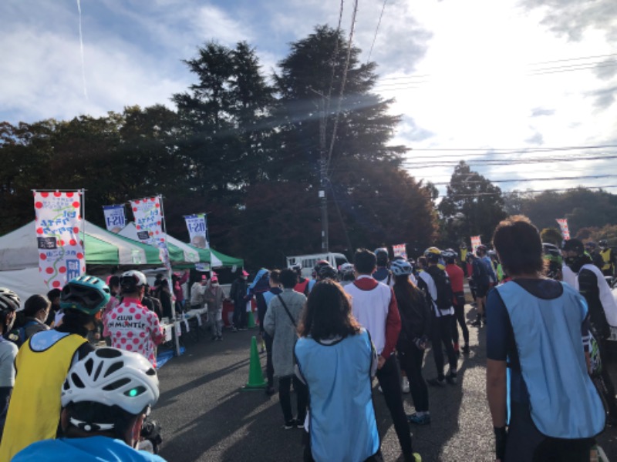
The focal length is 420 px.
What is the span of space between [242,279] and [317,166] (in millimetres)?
15027

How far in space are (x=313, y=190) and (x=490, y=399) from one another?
89.4ft

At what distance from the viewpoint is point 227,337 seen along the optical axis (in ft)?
41.9

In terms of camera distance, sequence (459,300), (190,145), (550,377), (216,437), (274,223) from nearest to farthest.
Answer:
(550,377)
(216,437)
(459,300)
(274,223)
(190,145)

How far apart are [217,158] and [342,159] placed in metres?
9.66

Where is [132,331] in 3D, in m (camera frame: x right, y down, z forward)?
(-1.72, 0.98, 4.11)

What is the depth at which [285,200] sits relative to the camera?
89.6 ft

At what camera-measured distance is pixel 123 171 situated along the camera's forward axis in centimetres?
2931

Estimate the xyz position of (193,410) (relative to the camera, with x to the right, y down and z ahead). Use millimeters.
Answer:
(-1644, 2573, 6031)

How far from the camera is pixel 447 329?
6.45 m

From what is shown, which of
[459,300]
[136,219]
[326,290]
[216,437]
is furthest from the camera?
[136,219]

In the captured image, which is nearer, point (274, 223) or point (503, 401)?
point (503, 401)

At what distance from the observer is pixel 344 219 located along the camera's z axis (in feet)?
97.1

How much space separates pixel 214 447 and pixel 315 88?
93.6 ft

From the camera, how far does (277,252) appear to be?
28.8 meters

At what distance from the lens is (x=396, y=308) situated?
406cm

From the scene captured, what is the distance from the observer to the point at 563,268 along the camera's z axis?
16.4ft

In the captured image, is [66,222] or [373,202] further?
[373,202]

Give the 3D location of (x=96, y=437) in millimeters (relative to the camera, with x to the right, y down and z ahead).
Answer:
(-646, 629, 1277)

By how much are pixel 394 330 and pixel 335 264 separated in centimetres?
1520

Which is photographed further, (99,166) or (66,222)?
(99,166)

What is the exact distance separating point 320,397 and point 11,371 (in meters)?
2.02

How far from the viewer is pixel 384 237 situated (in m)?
29.1
